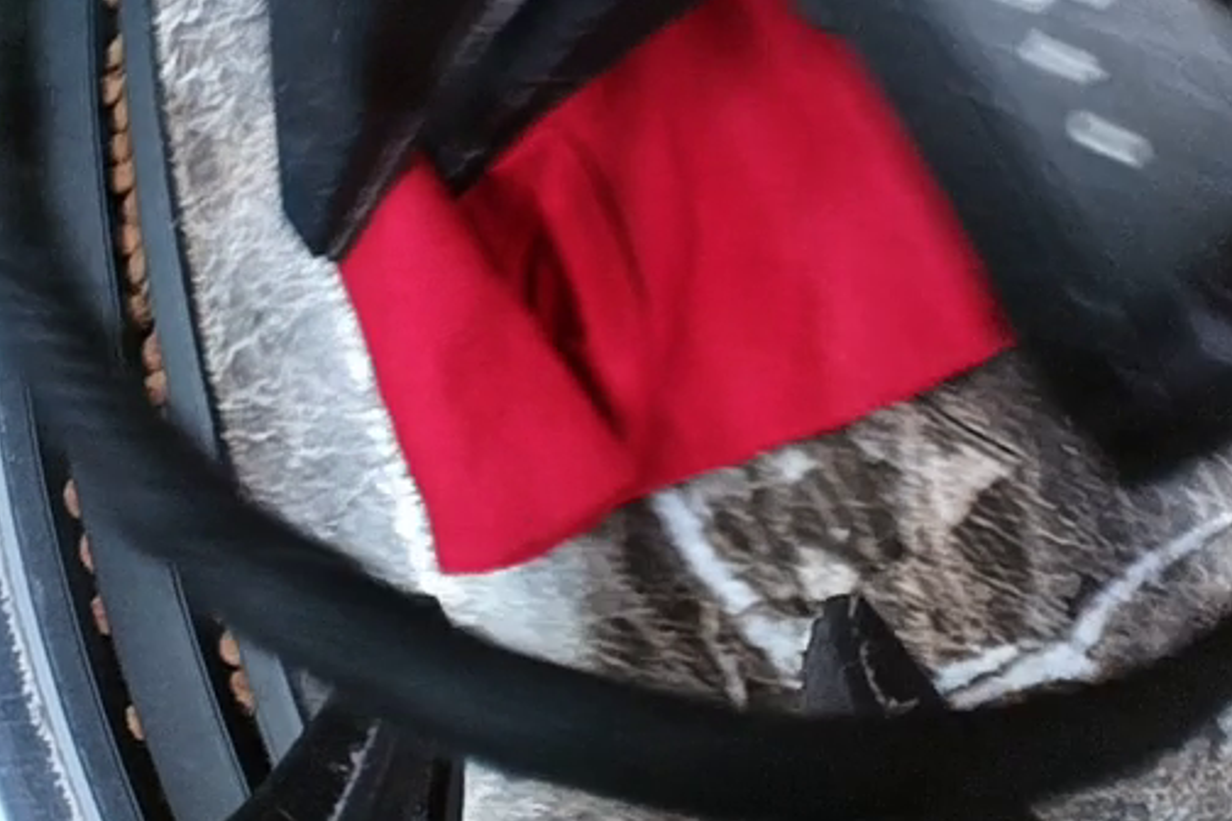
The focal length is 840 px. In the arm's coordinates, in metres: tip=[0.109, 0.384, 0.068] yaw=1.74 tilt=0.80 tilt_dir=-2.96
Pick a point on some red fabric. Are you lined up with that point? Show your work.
Red fabric: at (712, 267)
Going straight down, the gripper lands at: (644, 594)
Error right in the image ≈ 0.012 m
Error up in the image ≈ 0.055 m
Image right, in the arm's axes = (cos(yaw), sin(yaw)) = (cos(1.74), sin(1.74)) = (-0.168, 0.986)
Image up, in the arm's axes = (-sin(yaw), cos(yaw)) = (-0.986, -0.168)
Move = error right × image right + error up × image up = 0.012 × (-0.168, 0.986) + 0.055 × (-0.986, -0.168) = (-0.056, 0.003) m
Target = tip + move = (0.109, 0.384) + (-0.056, 0.003) = (0.053, 0.387) m
Distance to move = √((-0.056)² + 0.003²) = 0.056 m
Lined up (within 0.02 m)? 0.056 ≥ 0.02, so no
